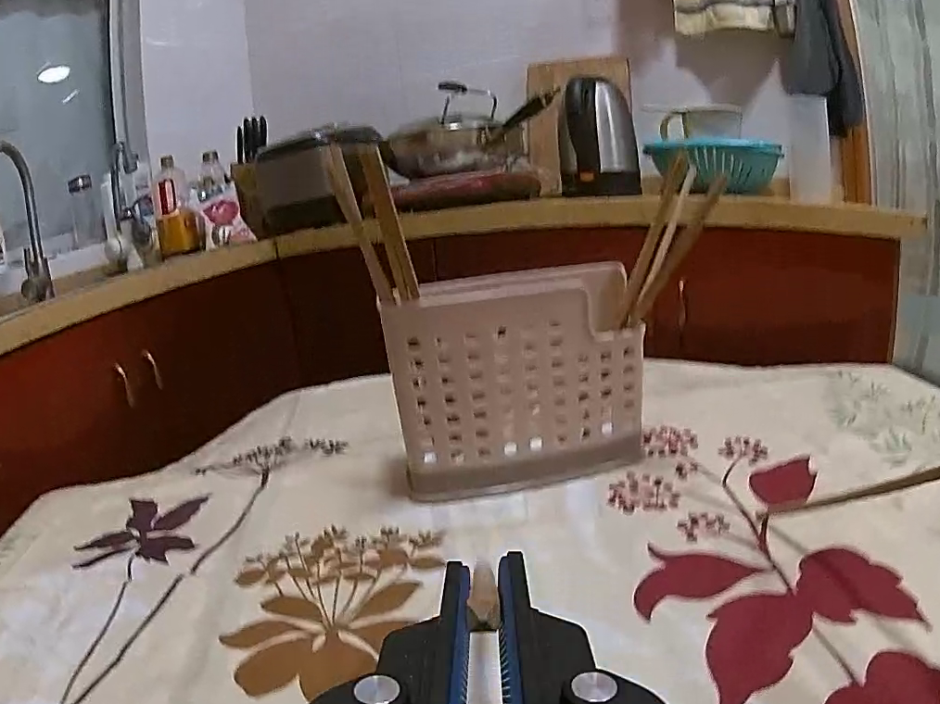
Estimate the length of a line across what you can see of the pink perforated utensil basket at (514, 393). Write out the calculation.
Physical span ≈ 18.1 cm
Edge pixels: (395, 398), (641, 361)
Span in pixels = √((641 - 395)² + (398 - 361)²) = 249 px
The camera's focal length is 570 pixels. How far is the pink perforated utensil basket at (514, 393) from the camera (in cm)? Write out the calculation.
Distance = focal length × physical span / span in pixels = 570 × 18.1 / 249 = 41.4 cm
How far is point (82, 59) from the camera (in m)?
1.093
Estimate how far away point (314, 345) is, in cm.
112.4
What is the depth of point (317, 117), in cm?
149.8
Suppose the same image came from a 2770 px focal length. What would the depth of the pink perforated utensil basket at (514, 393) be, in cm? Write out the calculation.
Distance = focal length × physical span / span in pixels = 2770 × 18.1 / 249 = 201.4 cm
